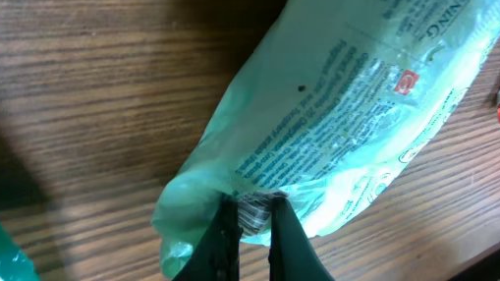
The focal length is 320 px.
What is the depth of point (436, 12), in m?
0.062
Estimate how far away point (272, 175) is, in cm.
7.8
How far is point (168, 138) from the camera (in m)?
0.088
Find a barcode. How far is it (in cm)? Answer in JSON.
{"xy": [254, 202], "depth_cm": 8.4}
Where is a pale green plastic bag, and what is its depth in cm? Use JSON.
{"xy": [353, 81], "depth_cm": 6.7}
